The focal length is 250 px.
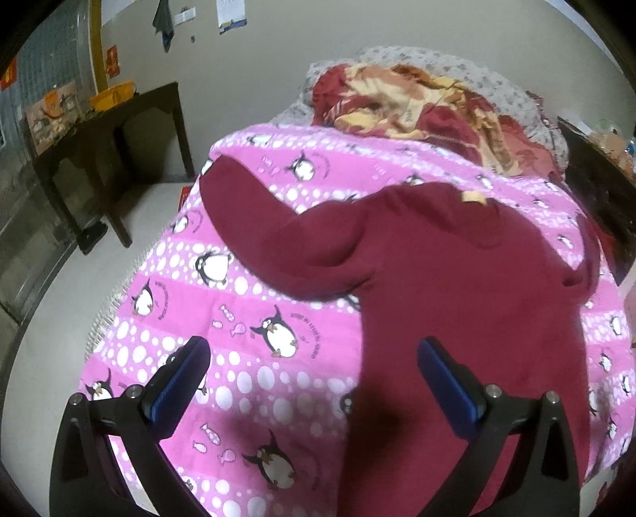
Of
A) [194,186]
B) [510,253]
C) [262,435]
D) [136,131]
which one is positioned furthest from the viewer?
[136,131]

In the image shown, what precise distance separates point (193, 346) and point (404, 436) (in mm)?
199

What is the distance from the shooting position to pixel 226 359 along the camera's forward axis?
9.22 inches

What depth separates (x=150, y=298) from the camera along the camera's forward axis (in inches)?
10.40

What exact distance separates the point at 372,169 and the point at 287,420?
1.219 ft

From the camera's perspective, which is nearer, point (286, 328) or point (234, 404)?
point (234, 404)

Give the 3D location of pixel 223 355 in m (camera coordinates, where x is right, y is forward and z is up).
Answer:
(-0.096, 0.236, -0.095)

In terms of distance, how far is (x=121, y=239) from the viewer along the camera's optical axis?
1.113 meters

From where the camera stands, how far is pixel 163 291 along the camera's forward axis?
0.274 meters

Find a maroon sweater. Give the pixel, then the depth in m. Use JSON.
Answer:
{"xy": [456, 318], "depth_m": 0.251}

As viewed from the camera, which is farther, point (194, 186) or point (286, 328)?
point (194, 186)

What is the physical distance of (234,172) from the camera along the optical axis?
388 mm

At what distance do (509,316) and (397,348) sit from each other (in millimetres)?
173

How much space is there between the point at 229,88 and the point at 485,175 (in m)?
1.451

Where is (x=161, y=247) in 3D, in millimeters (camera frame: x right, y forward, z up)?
(-234, 323, 30)

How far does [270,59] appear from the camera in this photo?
0.977 meters

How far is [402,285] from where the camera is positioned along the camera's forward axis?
10.96 inches

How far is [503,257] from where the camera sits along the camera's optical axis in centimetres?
29.2
